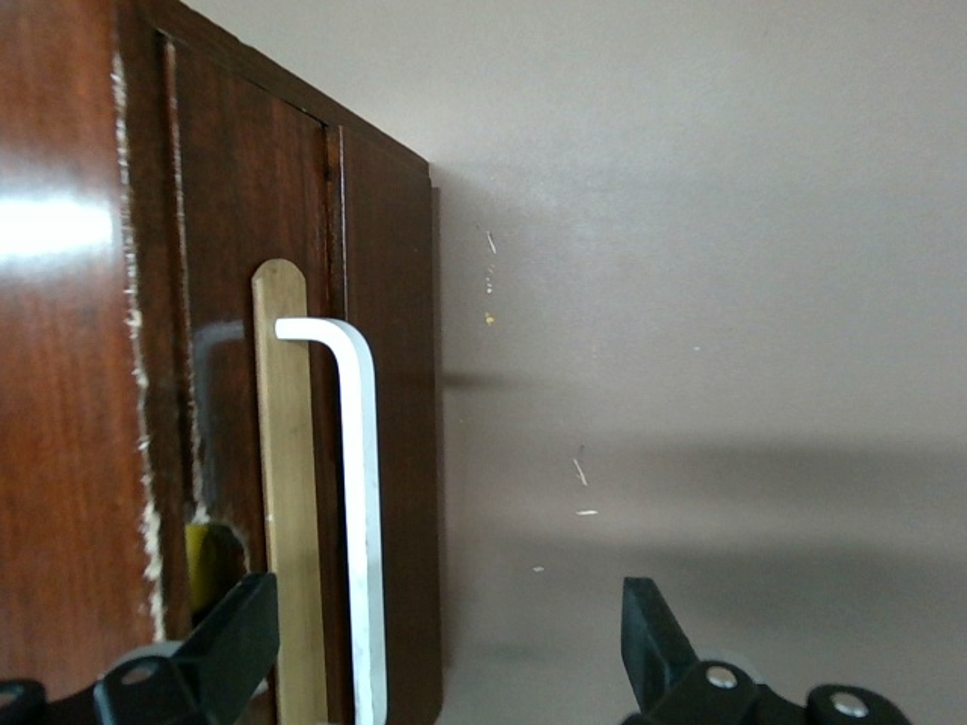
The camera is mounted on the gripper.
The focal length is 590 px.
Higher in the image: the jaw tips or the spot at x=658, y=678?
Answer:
The jaw tips.
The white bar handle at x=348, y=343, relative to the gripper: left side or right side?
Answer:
left
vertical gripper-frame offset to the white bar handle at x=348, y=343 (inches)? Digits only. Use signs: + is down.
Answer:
-3
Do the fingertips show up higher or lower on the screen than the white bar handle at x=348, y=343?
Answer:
Lower.
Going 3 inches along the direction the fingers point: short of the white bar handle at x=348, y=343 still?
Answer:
No.
